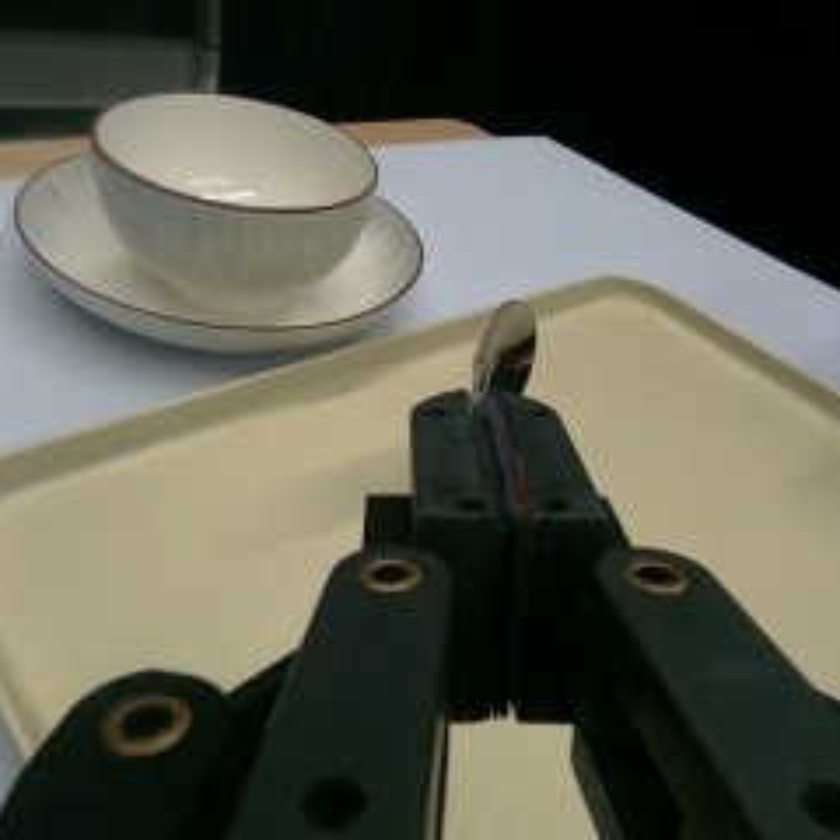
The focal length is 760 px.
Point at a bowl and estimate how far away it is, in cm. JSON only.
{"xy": [236, 183], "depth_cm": 35.5}
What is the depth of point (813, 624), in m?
0.269
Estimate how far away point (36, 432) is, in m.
0.263
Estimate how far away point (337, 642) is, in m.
0.062
